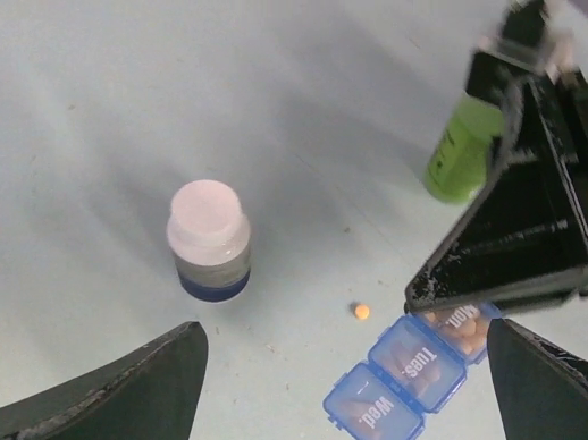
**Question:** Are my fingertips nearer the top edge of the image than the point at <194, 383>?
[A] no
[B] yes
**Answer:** B

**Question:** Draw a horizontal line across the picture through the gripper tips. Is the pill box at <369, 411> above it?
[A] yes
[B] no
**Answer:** B

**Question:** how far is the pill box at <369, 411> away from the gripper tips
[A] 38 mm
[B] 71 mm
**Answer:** B

